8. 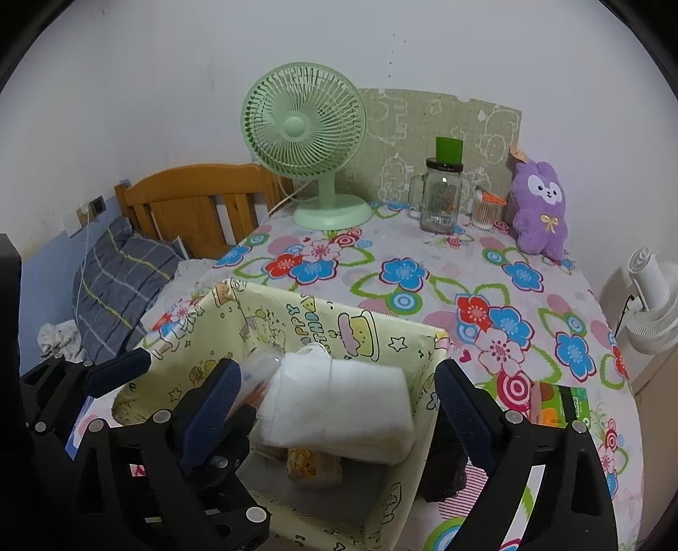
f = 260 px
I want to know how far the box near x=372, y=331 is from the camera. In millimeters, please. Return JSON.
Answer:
{"value_mm": 188}
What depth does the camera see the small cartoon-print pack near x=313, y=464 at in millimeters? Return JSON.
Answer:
{"value_mm": 136}
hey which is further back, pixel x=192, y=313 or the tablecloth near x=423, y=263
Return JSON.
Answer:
{"value": "tablecloth near x=423, y=263"}
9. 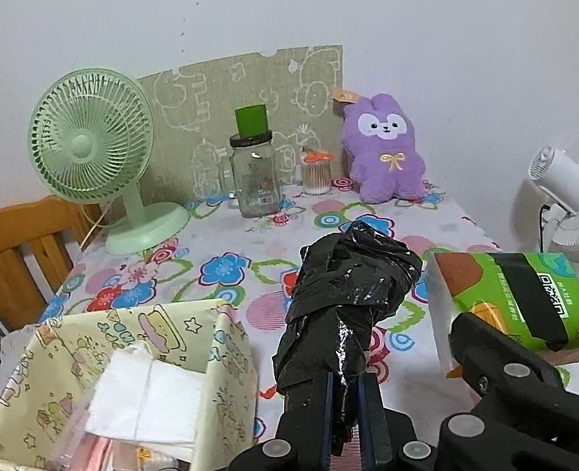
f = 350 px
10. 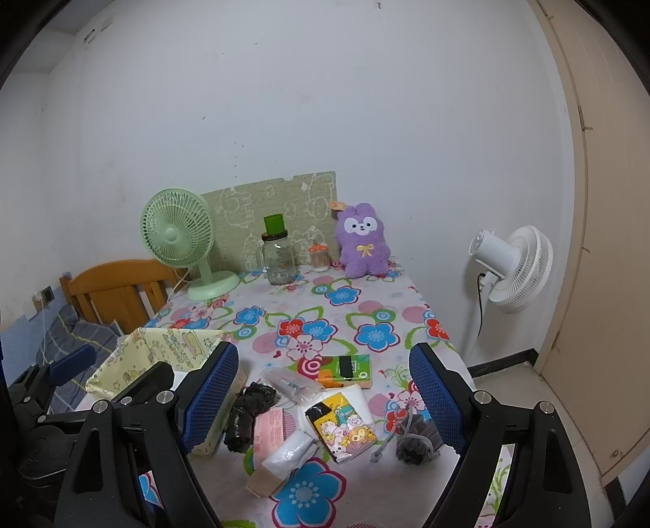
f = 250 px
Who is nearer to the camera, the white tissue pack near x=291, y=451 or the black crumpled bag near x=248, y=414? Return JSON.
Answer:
{"value": "white tissue pack"}
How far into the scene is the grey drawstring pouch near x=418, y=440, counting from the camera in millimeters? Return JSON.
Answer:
{"value_mm": 203}
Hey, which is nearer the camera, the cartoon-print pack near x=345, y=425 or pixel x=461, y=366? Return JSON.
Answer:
{"value": "cartoon-print pack near x=345, y=425"}
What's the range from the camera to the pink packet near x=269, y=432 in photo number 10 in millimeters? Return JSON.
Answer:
{"value_mm": 264}
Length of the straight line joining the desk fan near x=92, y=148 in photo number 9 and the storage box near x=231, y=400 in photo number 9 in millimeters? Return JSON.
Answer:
{"value_mm": 421}
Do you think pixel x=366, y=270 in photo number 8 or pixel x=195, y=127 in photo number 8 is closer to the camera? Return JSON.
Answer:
{"value": "pixel x=366, y=270 in photo number 8"}
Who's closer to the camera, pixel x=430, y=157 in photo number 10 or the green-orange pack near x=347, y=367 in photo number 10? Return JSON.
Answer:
{"value": "green-orange pack near x=347, y=367 in photo number 10"}
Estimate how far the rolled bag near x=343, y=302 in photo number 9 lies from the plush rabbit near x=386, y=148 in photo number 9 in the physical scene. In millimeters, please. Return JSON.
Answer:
{"value_mm": 522}
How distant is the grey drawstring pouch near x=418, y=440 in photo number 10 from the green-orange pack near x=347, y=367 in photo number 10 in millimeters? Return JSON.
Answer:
{"value_mm": 153}
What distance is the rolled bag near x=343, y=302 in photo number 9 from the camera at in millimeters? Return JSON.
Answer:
{"value_mm": 124}
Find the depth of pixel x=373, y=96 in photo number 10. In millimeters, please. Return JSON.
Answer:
{"value_mm": 599}
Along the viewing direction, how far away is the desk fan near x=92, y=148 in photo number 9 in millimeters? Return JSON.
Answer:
{"value_mm": 448}
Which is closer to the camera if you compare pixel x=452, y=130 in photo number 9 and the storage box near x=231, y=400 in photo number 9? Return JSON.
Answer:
{"value": "storage box near x=231, y=400 in photo number 9"}
